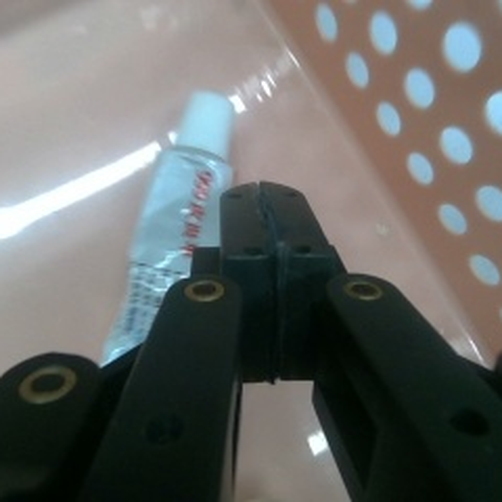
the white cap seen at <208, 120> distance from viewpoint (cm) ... 13.1
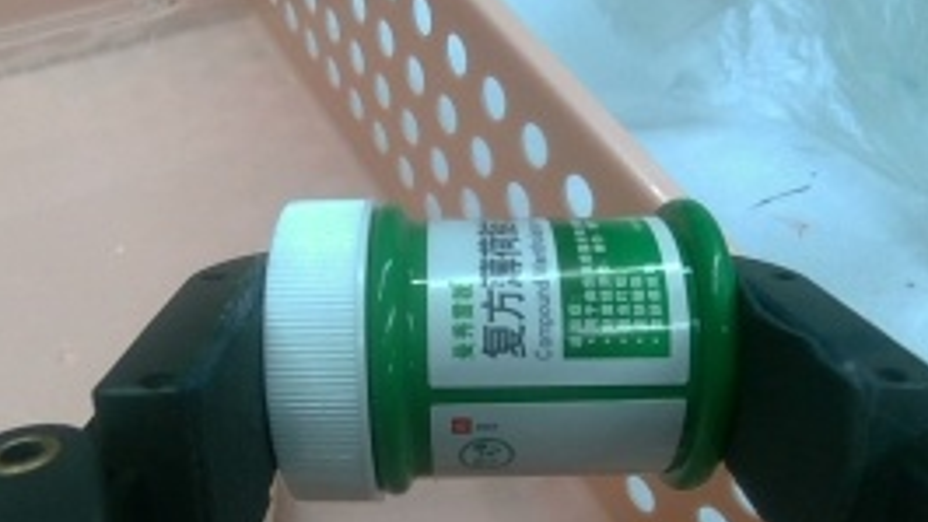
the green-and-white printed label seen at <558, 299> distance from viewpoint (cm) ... 8.6
